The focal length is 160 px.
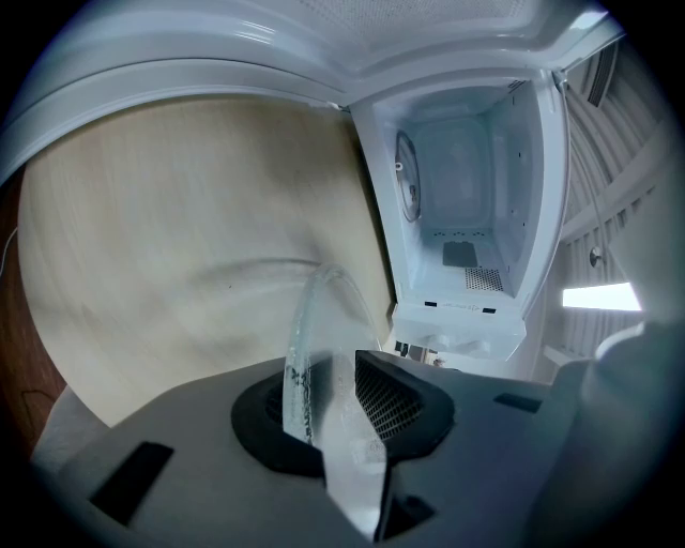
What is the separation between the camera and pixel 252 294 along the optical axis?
10.2cm

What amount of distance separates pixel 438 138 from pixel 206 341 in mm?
496

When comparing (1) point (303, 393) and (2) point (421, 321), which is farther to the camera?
(2) point (421, 321)

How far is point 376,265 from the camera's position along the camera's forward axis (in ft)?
0.871

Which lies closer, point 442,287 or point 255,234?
point 255,234

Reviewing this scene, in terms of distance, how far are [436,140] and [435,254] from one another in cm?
26.4

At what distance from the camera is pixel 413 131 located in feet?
0.886

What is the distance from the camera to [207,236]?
76mm

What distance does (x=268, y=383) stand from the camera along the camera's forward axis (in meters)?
0.062

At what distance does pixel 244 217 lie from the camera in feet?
0.306

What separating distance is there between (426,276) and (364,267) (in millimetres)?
140

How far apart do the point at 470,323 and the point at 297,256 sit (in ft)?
0.924

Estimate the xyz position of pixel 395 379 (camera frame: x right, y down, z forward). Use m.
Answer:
(0.025, 0.050, 0.068)

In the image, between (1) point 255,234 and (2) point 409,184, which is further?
(2) point 409,184

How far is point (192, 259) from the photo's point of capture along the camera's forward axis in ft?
0.230

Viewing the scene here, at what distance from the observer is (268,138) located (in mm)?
95

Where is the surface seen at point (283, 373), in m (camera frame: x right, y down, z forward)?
(-0.030, 0.050, 0.072)

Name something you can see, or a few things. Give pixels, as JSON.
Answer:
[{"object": "pale round table", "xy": [161, 237]}]
